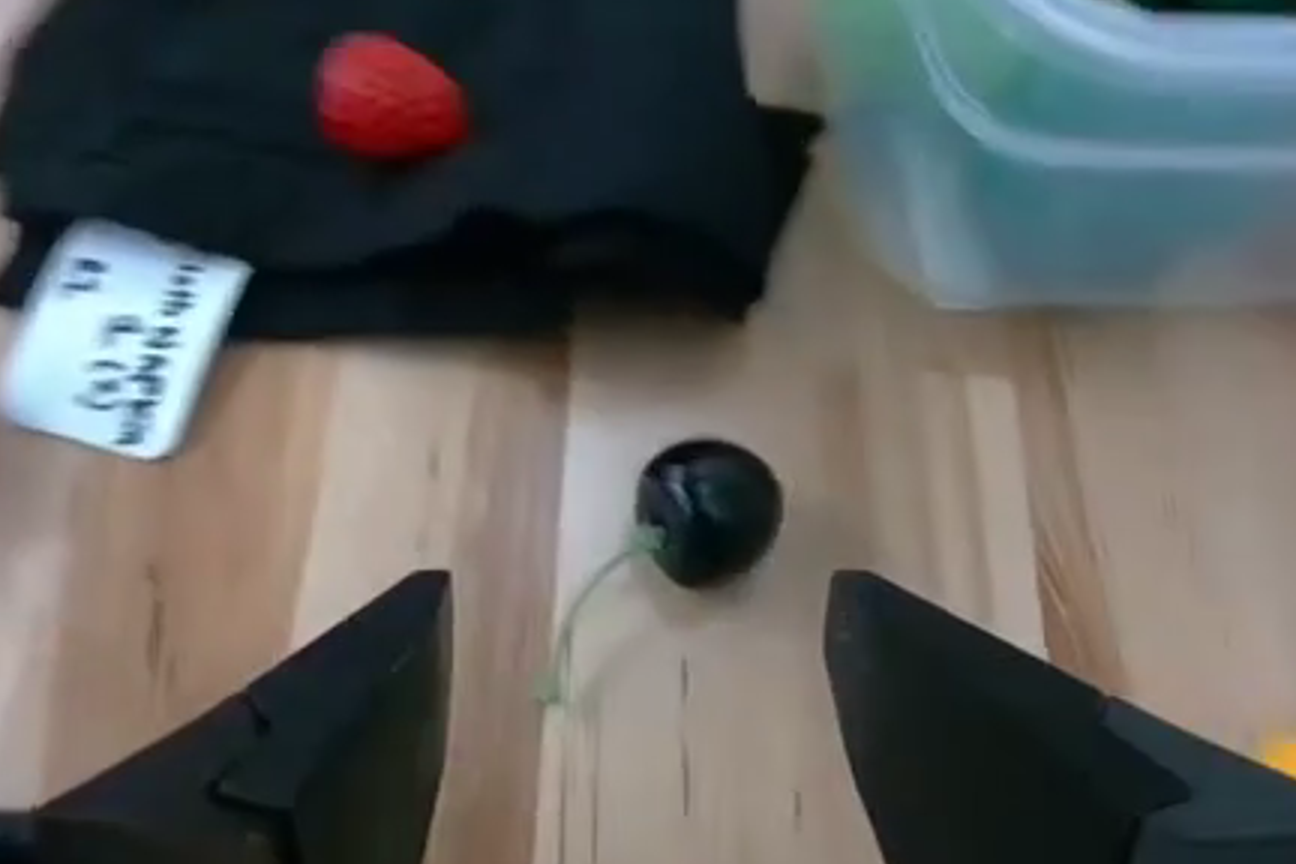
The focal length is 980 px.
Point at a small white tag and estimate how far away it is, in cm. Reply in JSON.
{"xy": [133, 298], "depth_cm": 18.7}
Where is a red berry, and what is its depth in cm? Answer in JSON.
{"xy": [394, 115], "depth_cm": 19.0}
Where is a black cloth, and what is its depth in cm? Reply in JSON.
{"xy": [613, 190], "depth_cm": 16.5}
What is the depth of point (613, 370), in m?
0.190
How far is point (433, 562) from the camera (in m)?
0.173
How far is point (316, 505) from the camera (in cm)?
17.6
